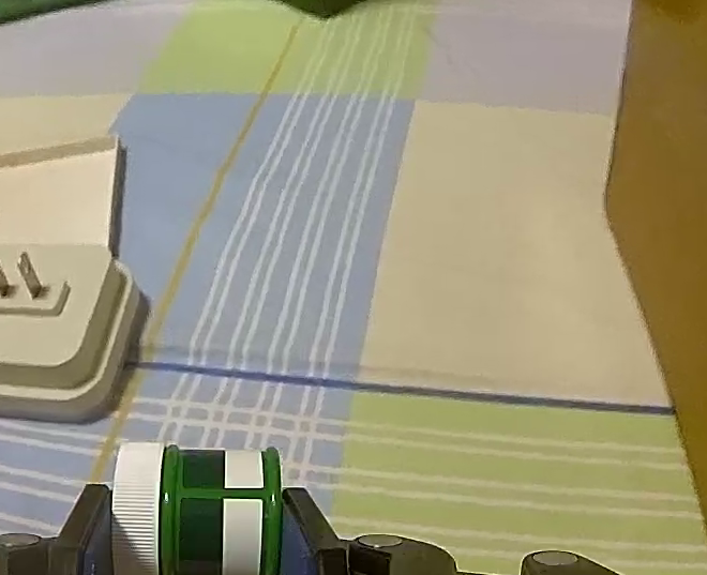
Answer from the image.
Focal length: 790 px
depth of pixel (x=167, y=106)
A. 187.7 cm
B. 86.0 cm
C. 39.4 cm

C

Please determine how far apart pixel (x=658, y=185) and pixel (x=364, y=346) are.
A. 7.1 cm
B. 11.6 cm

B

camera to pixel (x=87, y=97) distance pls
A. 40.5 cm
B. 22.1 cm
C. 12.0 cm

A

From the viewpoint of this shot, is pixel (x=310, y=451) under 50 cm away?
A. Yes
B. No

A

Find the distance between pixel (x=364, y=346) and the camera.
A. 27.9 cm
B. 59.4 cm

A

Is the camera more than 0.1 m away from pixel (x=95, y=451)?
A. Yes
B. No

A

